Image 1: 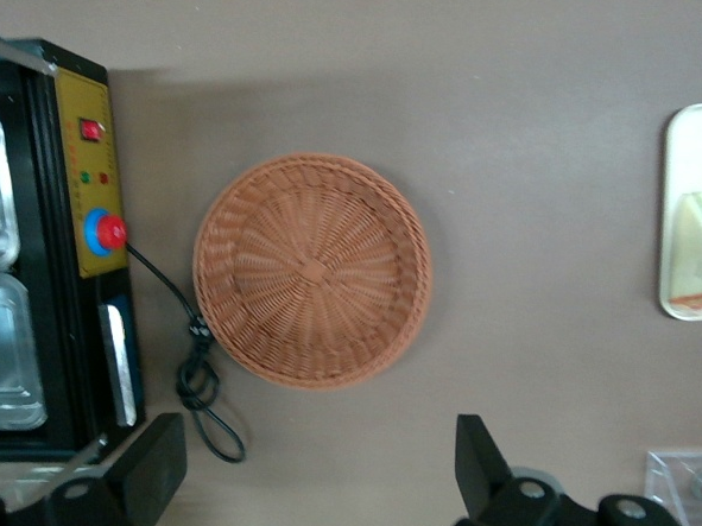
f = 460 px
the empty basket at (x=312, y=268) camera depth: 602 millimetres
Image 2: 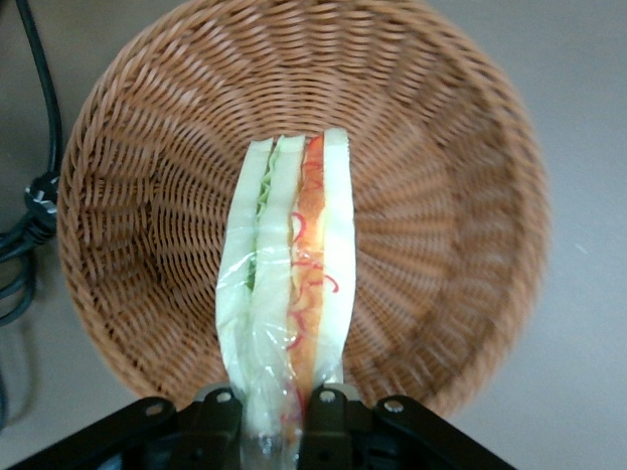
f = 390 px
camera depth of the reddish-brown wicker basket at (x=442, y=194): 265 millimetres
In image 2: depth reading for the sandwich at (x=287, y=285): 130 millimetres
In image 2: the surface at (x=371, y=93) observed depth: 260 millimetres
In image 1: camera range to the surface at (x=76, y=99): 527 millimetres
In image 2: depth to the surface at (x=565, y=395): 294 millimetres
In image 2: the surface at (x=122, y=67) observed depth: 227 millimetres
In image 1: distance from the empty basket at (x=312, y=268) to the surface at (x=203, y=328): 168 millimetres
